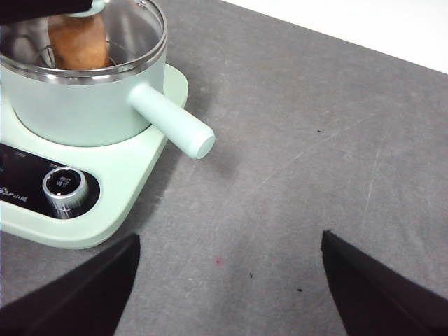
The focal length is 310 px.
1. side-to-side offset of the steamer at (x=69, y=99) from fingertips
13.4 centimetres left
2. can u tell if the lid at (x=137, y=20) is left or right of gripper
Left
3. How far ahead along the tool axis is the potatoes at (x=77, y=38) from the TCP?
About 20.0 centimetres
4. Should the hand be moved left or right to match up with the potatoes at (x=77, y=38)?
Left
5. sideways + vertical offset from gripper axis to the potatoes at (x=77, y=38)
13.6 centimetres left; 7.7 centimetres up
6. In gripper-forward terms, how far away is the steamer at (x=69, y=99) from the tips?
About 16.4 centimetres
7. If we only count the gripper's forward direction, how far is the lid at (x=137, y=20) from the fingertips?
About 24.5 centimetres
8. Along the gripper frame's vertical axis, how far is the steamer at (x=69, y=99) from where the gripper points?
2.9 centimetres up
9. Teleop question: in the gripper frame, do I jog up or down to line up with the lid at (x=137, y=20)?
Up
